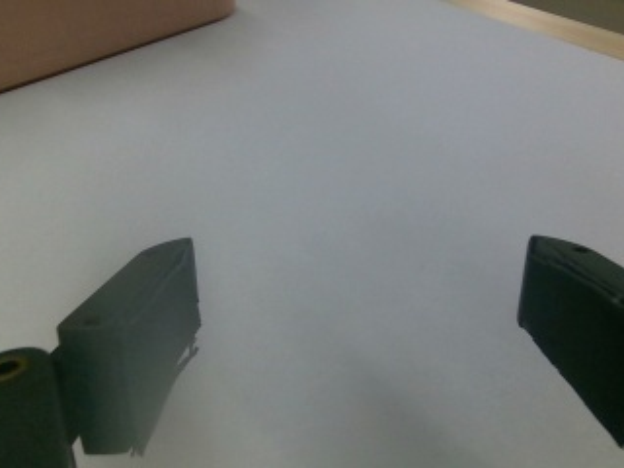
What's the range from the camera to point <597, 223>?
0.198 meters

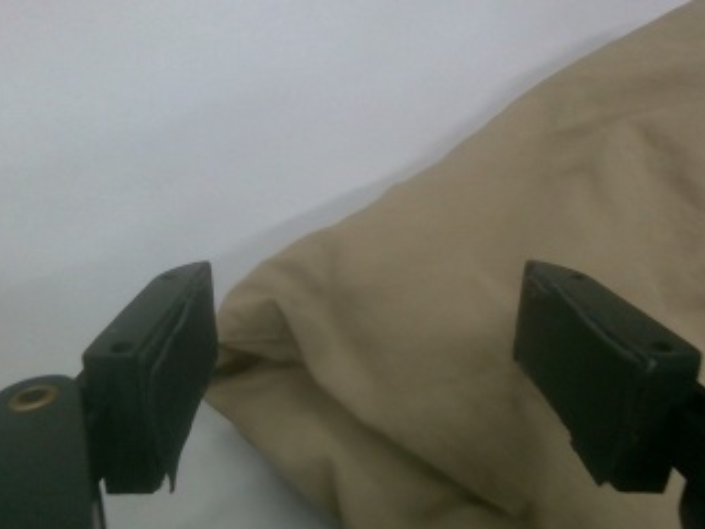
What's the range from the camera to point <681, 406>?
0.070 meters

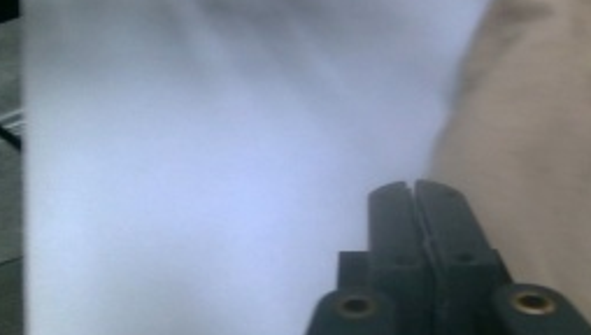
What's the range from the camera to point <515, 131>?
0.170 meters

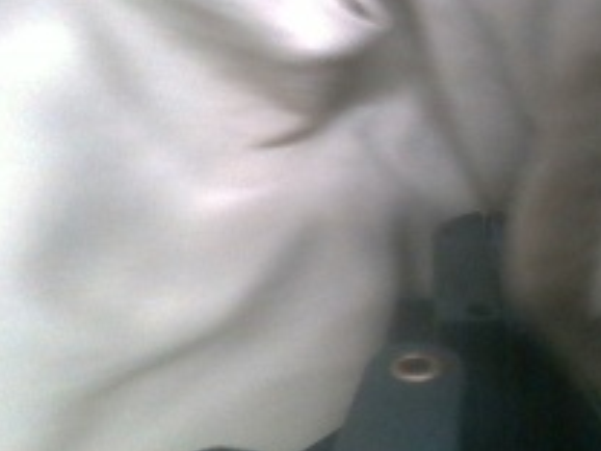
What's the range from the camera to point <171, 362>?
0.101 meters

